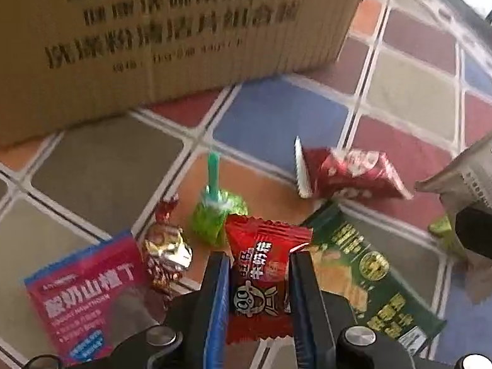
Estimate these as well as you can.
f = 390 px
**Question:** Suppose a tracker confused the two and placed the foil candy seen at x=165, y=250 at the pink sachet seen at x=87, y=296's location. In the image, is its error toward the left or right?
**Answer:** left

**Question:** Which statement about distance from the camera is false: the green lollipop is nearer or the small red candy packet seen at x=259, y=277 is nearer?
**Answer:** the green lollipop is nearer

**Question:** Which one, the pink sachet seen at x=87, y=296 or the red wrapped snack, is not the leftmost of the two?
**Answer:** the red wrapped snack

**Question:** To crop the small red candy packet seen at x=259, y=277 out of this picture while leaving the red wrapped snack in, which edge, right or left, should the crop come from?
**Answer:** left

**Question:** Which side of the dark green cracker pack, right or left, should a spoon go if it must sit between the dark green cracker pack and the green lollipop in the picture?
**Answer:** left

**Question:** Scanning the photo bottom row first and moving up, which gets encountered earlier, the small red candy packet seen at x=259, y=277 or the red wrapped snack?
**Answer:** the small red candy packet

